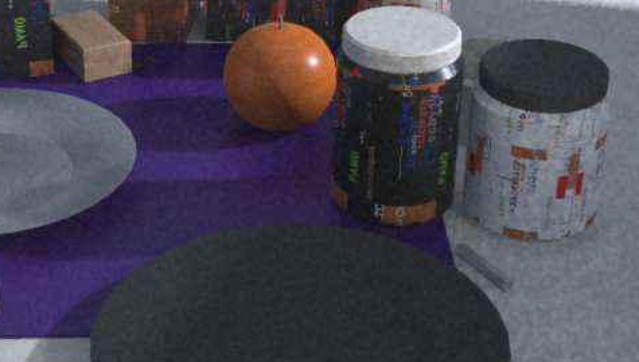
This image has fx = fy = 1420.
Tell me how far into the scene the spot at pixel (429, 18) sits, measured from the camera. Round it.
approximately 36 inches
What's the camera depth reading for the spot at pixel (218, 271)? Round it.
approximately 34 inches
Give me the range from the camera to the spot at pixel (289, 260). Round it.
approximately 34 inches
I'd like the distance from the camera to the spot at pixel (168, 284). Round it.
approximately 33 inches
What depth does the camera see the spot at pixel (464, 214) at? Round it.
approximately 37 inches
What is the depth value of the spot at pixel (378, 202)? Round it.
approximately 36 inches
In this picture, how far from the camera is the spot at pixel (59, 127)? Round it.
approximately 40 inches
